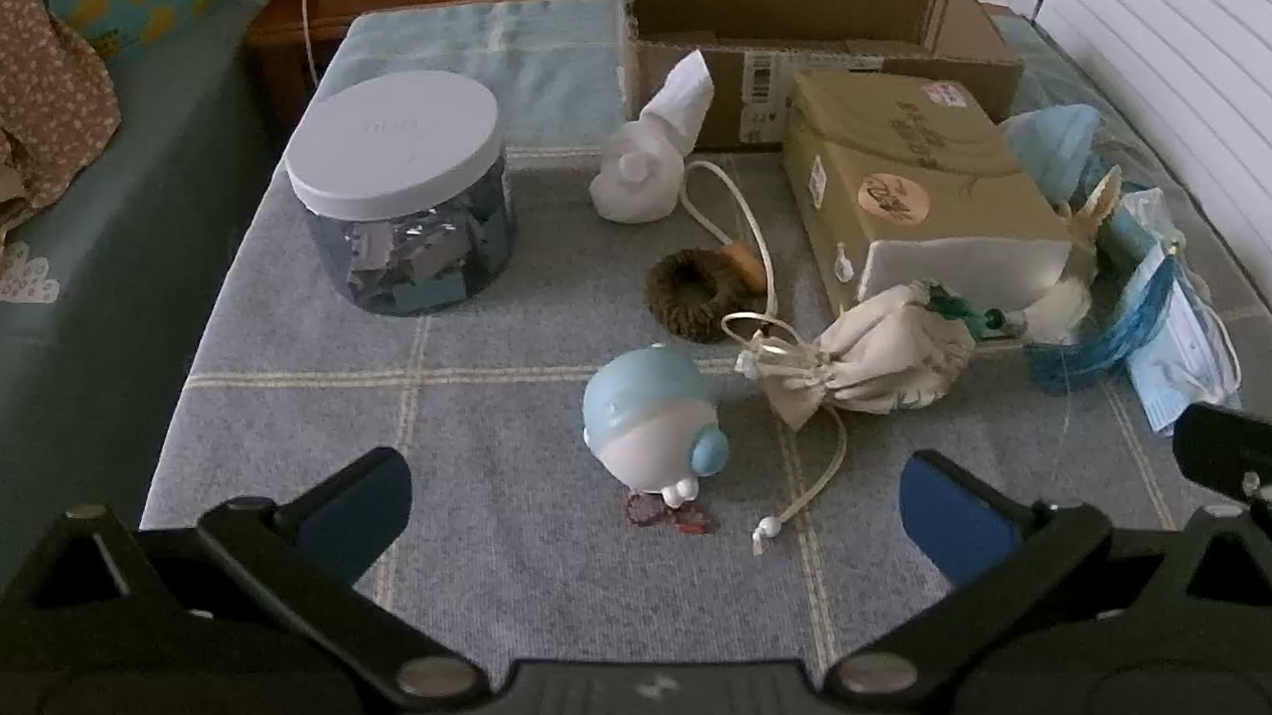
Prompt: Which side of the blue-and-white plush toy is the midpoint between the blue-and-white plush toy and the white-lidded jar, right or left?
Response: left

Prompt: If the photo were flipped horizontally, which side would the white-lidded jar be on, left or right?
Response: right

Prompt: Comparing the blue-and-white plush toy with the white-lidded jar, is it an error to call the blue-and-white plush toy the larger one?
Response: yes

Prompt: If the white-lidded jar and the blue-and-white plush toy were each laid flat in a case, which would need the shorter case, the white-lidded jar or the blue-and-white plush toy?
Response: the blue-and-white plush toy

